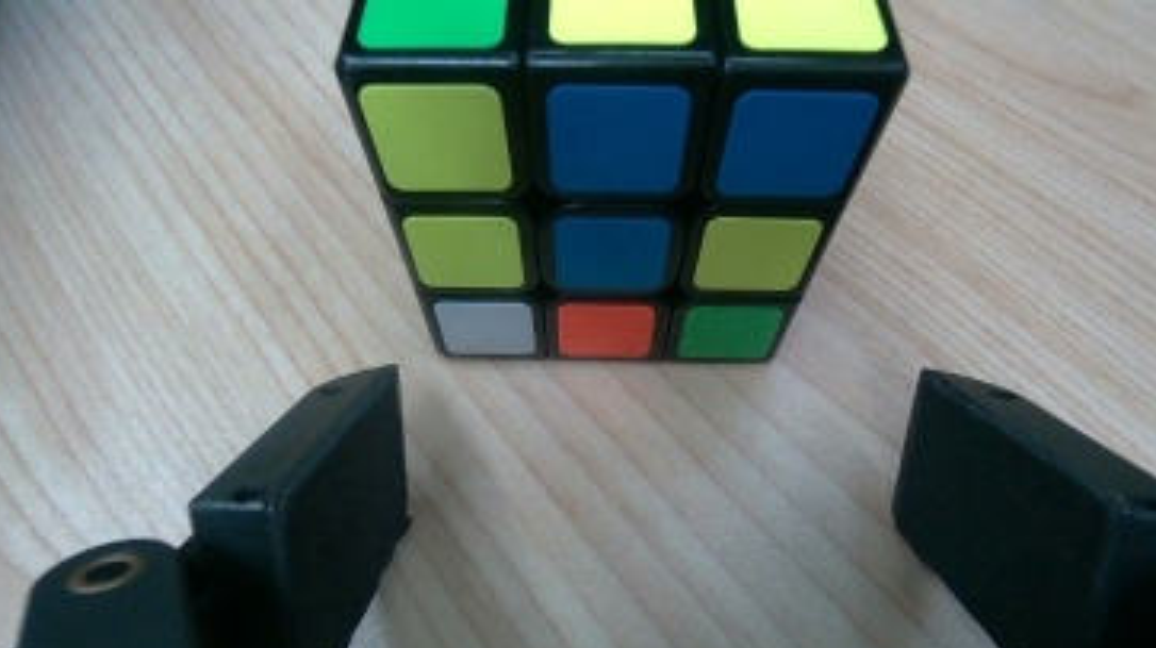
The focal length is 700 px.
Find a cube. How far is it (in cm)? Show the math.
Position in the image: (621, 145)
Opposite edges: (378, 180), (857, 180)
Size in pixels = 857 - 378 = 479 px
Actual size ≈ 5.3 cm
Depth = focal length · actual size / size in pixels = 700 · 5.3 / 479 = 7.7 cm
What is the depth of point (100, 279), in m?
0.12
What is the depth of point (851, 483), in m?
0.10
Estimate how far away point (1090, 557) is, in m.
0.06
